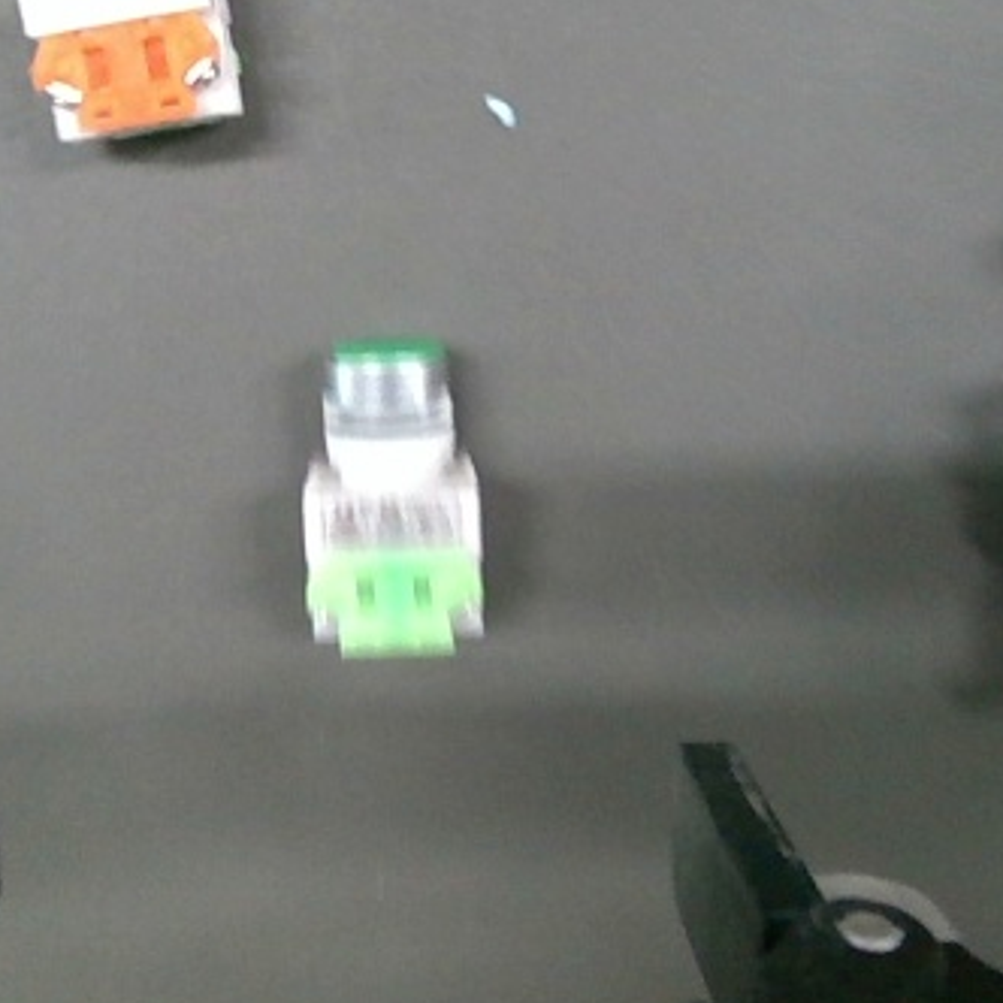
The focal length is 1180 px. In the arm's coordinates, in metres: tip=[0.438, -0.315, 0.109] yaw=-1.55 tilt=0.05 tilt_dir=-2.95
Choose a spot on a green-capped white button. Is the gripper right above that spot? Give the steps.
Green-capped white button: at (397, 506)
Spot straight below the gripper: (358, 627)
Error right in the picture ≈ 0.009 m
Error up in the picture ≈ 0.026 m
Picture right, in the arm's axes = (cos(yaw), sin(yaw)) = (cos(-1.55), sin(-1.55)) = (0.021, -1.000)
Picture up, in the arm's axes = (-sin(yaw), cos(yaw)) = (1.000, 0.021)
Move = error right × picture right + error up × picture up = 0.009 × (0.021, -1.000) + 0.026 × (1.000, 0.021) = (0.026, -0.008) m
Target = tip + move = (0.438, -0.315) + (0.026, -0.008) = (0.464, -0.323) m
Distance to move = √(0.026² + (-0.008)²) = 0.027 m
Lined up (within 0.02 m)? 0.027 ≥ 0.02, so no
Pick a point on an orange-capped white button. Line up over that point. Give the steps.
Orange-capped white button: at (128, 4)
Spot straight below the gripper: (358, 627)
Error right in the picture ≈ -0.040 m
Error up in the picture ≈ 0.127 m
Picture right, in the arm's axes = (cos(yaw), sin(yaw)) = (cos(-1.55), sin(-1.55)) = (0.021, -1.000)
Picture up, in the arm's axes = (-sin(yaw), cos(yaw)) = (1.000, 0.021)
Move = error right × picture right + error up × picture up = -0.040 × (0.021, -1.000) + 0.127 × (1.000, 0.021) = (0.126, 0.043) m
Target = tip + move = (0.438, -0.315) + (0.126, 0.043) = (0.564, -0.272) m
Distance to move = √(0.126² + 0.043²) = 0.133 m
Lined up already (within 0.02 m)? 0.133 ≥ 0.02, so no
